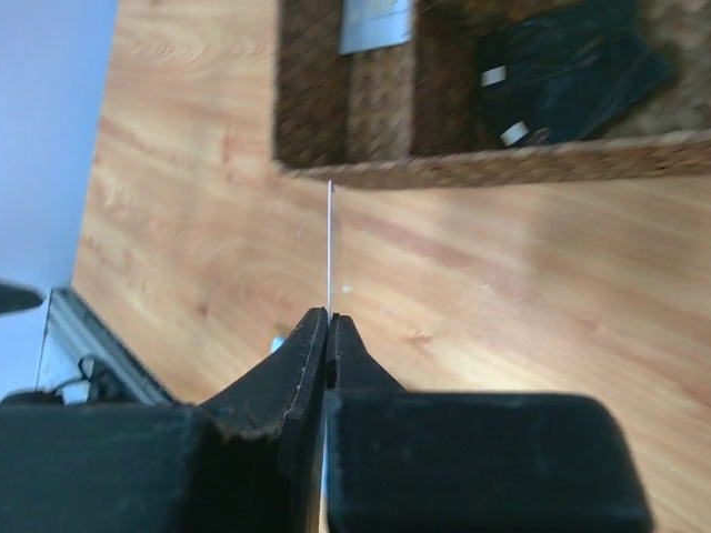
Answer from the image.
Input: Say the depth of the spot at <590, 89>.
(A) 904 mm
(B) 250 mm
(C) 475 mm
(D) 1721 mm
Output: B
Input: Which is closer to where the photo was taken from, the spot at <518, 30> or the spot at <177, 445>?
(A) the spot at <177, 445>
(B) the spot at <518, 30>
Output: A
Input: Distance of the spot at <363, 409> from the lens?
(A) 17 mm
(B) 68 mm
(C) 34 mm
Output: C
Input: Find which of the spot at <414, 410> and the spot at <708, 110> lies farther from the camera.
(A) the spot at <414, 410>
(B) the spot at <708, 110>
Output: B
Input: The spot at <590, 89> from the spot at <518, 30>, distance?
(A) 58 mm
(B) 35 mm
Output: A
Input: What is the true 3D distance from the spot at <177, 445> to the spot at <540, 116>?
(A) 32 mm
(B) 276 mm
(C) 135 mm
(D) 66 mm
Output: B
Input: What depth would a depth sensor at the camera report for the spot at <540, 116>?
(A) 265 mm
(B) 77 mm
(C) 143 mm
(D) 493 mm
Output: A
